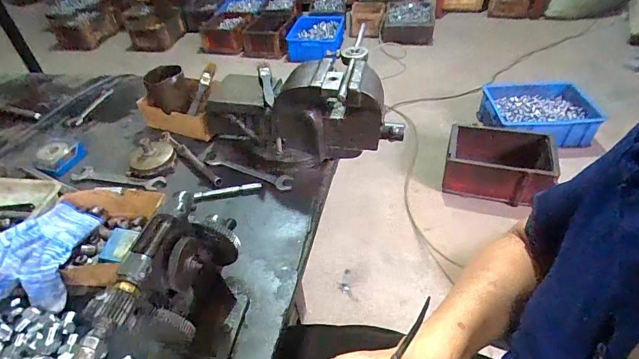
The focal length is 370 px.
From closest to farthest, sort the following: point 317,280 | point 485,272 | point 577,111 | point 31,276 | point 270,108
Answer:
point 485,272, point 31,276, point 270,108, point 317,280, point 577,111

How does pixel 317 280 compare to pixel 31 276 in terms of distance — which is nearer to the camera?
pixel 31 276

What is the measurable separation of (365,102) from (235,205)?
258mm

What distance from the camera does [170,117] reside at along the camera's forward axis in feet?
2.330

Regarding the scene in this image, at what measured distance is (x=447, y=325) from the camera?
0.992 feet

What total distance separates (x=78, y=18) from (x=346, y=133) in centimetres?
243.9

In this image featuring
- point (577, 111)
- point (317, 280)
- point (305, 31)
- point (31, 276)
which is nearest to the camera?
point (31, 276)

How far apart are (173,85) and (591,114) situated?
168.9cm

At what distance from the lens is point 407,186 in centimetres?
145.6

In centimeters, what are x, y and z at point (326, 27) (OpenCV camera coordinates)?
(4.5, -90.9, 222.8)

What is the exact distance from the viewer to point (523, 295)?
1.110 feet

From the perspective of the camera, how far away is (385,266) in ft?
3.918

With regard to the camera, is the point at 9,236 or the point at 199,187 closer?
the point at 9,236

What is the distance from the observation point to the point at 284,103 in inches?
23.24

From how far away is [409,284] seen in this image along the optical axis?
1154mm

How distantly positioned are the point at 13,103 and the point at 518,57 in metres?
2.617

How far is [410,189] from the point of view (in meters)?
1.437

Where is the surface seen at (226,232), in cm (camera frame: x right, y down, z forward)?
(-9.7, 5.6, 39.0)

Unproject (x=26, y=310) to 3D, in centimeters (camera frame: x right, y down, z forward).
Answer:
(-35.2, 15.7, 44.8)

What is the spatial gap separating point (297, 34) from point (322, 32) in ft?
0.618

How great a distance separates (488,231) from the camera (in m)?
1.302

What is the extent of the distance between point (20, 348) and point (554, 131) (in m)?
1.775

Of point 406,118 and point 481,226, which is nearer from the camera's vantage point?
point 481,226
